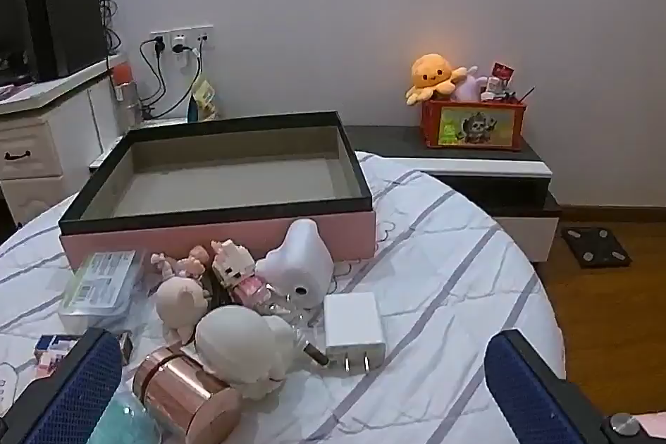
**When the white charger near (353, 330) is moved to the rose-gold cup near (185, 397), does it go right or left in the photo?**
Left

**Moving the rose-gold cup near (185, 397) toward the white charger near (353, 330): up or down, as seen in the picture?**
Up

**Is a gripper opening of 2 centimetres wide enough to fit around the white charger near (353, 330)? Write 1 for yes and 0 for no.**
0

